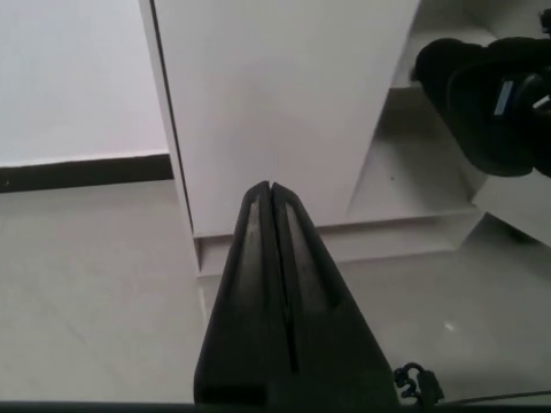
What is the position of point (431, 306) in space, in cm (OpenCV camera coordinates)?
(23.4, 15.3, 59.0)

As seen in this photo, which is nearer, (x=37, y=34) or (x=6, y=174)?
(x=37, y=34)

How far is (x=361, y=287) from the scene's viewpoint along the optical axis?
597mm

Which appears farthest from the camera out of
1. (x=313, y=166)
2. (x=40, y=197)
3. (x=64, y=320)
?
(x=40, y=197)

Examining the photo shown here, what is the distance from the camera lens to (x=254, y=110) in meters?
0.350

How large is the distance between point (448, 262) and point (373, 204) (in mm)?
211

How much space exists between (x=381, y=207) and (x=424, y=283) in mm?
176

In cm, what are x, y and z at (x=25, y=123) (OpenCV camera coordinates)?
(-38.8, -13.0, 54.4)

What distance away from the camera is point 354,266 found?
2.032 ft

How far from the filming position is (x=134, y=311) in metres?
0.534

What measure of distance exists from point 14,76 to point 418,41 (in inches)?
21.21

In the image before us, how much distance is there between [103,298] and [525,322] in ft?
2.080

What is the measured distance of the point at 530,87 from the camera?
0.959ft

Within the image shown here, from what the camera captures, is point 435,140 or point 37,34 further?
point 435,140

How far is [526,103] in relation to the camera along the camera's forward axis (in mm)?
301

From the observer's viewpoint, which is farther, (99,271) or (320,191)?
(99,271)

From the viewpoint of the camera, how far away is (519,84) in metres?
0.298

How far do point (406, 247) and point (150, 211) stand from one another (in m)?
0.437

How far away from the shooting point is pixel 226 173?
403 millimetres

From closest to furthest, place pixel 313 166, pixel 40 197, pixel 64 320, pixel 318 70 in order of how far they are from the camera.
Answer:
1. pixel 318 70
2. pixel 313 166
3. pixel 64 320
4. pixel 40 197

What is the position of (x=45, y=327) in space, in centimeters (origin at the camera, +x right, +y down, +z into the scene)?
(-33.3, 17.5, 50.6)

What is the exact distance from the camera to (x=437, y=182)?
1.810ft

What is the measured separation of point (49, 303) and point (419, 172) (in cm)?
57.8
